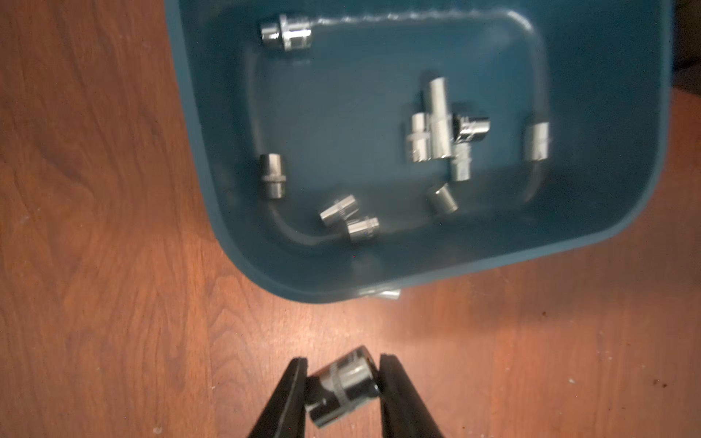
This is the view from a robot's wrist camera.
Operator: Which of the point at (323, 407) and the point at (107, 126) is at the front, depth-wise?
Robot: the point at (323, 407)
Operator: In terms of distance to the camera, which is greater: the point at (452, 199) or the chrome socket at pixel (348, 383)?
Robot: the point at (452, 199)
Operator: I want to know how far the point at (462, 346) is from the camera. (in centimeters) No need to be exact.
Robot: approx. 21cm
